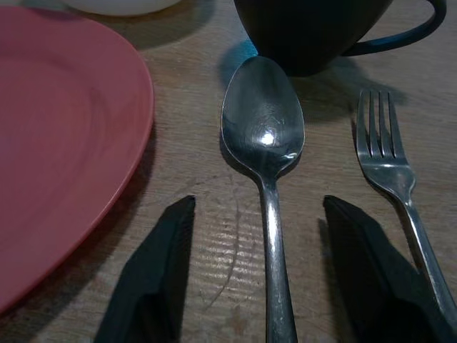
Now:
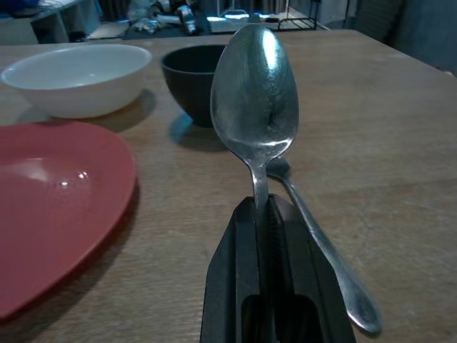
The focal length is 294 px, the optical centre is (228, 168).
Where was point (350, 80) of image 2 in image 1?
out of view
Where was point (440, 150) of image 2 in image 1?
out of view
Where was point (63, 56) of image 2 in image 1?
out of view
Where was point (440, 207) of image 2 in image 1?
out of view
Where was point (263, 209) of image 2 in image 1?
on the gripper
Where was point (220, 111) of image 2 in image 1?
moved
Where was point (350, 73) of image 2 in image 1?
out of view
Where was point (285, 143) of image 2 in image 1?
moved
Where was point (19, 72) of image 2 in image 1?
out of view
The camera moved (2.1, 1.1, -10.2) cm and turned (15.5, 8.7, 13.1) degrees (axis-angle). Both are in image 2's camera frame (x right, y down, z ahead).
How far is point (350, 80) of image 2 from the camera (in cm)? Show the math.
Match in image 1: out of view, so can't triangulate
Depth by eye ≈ 41.2 cm
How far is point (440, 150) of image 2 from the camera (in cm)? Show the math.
Match in image 1: out of view, so can't triangulate
Depth by eye ≈ 26.0 cm
